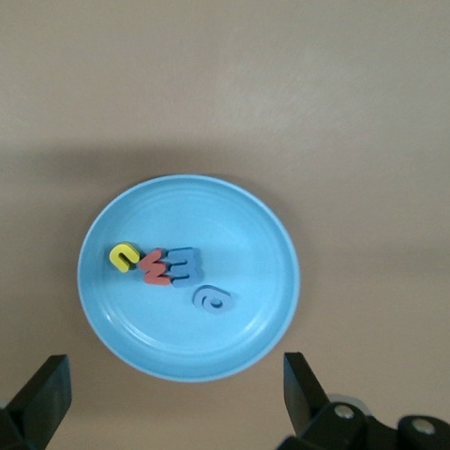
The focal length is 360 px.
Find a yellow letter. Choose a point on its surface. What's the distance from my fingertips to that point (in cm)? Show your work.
Where the fingertips would meet: pixel (177, 358), depth ≈ 16.4 cm
Yellow letter: pixel (124, 258), depth ≈ 33.8 cm
Ahead = object depth - fingertip depth = 33.8 - 16.4 = 17.4 cm
Right of the fingertips ≈ -6.1 cm
Down from the fingertips ≈ -3.0 cm
Total distance = √(ahead² + right² + down²) = √(17.4² + (-6.1)² + (-3.0)²) = 18.7 cm
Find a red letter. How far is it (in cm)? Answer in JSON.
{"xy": [155, 267], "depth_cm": 33.5}
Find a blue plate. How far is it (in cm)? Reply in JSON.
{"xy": [181, 337], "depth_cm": 35.5}
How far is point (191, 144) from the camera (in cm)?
31.6
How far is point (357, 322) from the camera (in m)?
0.35
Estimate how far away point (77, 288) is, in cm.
35.3
